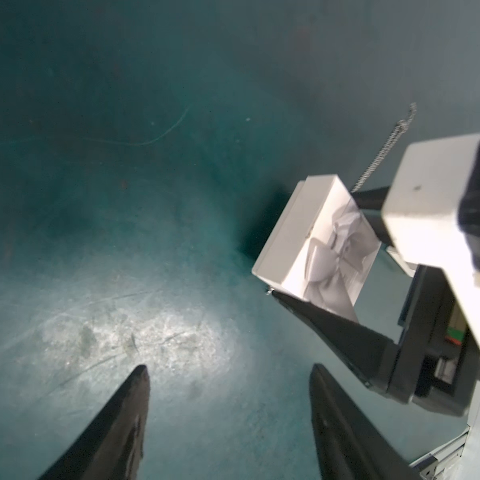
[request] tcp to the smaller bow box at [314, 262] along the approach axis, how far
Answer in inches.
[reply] 3.0
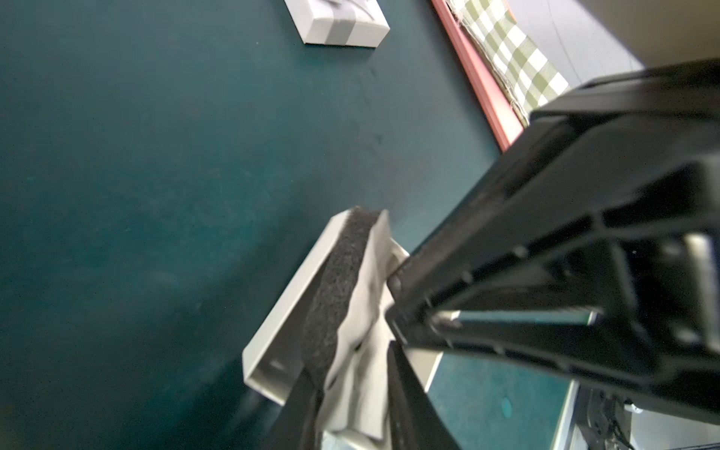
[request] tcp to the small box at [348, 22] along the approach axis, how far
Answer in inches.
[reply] 6.0
